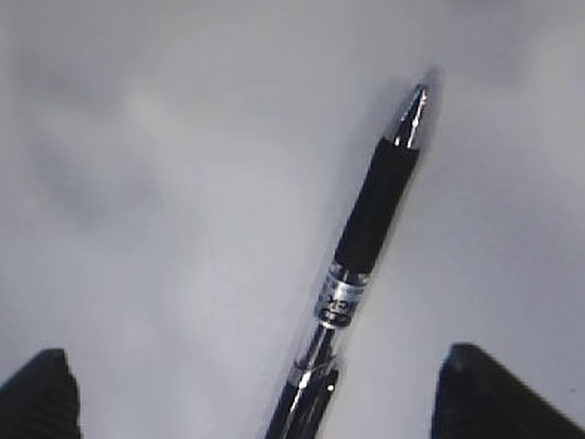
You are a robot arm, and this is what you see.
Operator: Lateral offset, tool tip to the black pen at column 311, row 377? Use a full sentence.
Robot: The arm's lateral step to align the jaws with the black pen at column 311, row 377 is 2.0 cm right.
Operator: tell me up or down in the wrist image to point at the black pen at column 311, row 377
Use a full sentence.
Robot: In the camera picture, the jaws need to travel toward the black pen at column 311, row 377 by going down.
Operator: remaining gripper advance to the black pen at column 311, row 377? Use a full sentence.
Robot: In the pointing direction, the distance still to close between the jaws and the black pen at column 311, row 377 is 7.8 cm.
